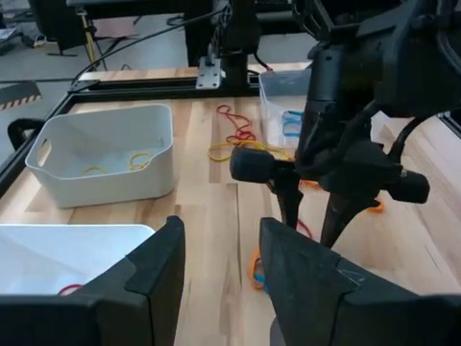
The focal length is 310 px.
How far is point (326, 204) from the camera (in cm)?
41.2
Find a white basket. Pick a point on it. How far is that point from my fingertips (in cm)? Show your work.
Where the fingertips would meet: pixel (223, 230), depth ≈ 11.0 cm
White basket: pixel (97, 139), depth ≈ 52.1 cm
Ahead = object depth - fingertip depth = 52.1 - 11.0 = 41.1 cm
Right of the fingertips ≈ -17.3 cm
Down from the fingertips ≈ -8.0 cm
Straight-line distance = sqrt(ahead^2 + right^2 + down^2) = sqrt(41.1^2 + (-17.3)^2 + (-8.0)^2) = 45.3 cm
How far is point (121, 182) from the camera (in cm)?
41.6
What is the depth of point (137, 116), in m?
0.502
